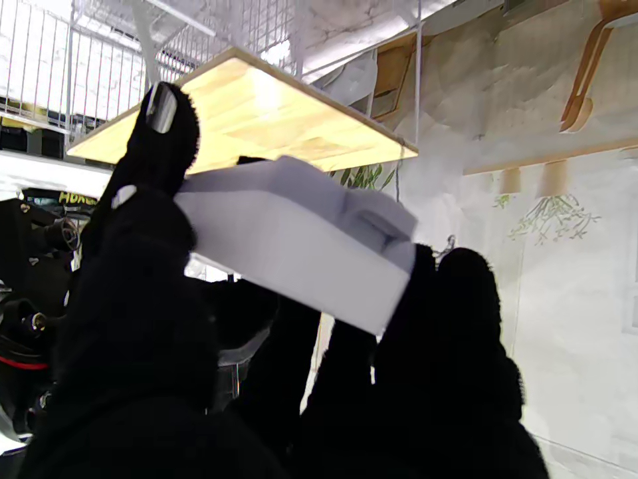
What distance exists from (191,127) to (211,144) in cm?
30.0

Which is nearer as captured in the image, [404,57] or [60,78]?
[60,78]

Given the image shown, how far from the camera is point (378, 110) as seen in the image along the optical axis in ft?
2.715

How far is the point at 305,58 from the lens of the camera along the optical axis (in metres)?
0.565

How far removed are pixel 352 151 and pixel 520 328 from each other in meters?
0.324

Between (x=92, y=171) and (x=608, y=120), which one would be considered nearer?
(x=608, y=120)

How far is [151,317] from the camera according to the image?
63 millimetres

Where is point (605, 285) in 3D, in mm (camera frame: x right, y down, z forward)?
(333, 54, 420)

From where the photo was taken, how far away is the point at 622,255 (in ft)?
1.357

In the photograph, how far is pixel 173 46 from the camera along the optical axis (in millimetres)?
522

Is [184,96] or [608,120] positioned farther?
[608,120]

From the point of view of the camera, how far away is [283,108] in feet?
0.999

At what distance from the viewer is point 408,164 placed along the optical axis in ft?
2.316

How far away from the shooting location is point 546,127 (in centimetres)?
51.7

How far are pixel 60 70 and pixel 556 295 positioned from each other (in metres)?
0.845

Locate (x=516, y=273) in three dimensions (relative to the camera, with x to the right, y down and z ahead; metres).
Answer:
(0.272, 0.048, 0.502)

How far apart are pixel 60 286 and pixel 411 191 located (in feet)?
1.954

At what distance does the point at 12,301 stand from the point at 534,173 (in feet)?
1.895

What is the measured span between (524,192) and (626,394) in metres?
0.273

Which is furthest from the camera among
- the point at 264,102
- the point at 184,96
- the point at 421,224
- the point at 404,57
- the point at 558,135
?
the point at 404,57

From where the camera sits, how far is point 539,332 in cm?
46.2

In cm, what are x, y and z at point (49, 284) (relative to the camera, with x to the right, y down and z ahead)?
(-13.3, 2.2, 17.5)

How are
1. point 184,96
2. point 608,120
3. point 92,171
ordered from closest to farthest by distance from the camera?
1. point 184,96
2. point 608,120
3. point 92,171
